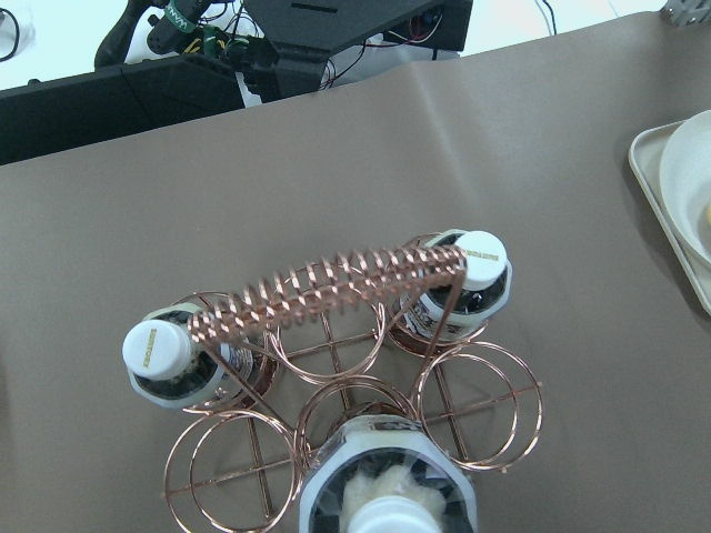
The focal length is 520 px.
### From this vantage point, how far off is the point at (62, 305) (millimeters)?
The camera is 485 millimeters from the point at (62, 305).

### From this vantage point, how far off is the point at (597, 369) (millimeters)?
The camera is 475 millimeters from the point at (597, 369).

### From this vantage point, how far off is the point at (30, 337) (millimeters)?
The camera is 475 millimeters from the point at (30, 337).

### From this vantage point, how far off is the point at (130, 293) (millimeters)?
The camera is 489 millimeters from the point at (130, 293).

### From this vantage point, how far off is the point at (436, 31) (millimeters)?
The camera is 661 millimeters from the point at (436, 31).

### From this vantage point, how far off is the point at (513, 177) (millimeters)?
The camera is 536 millimeters from the point at (513, 177).

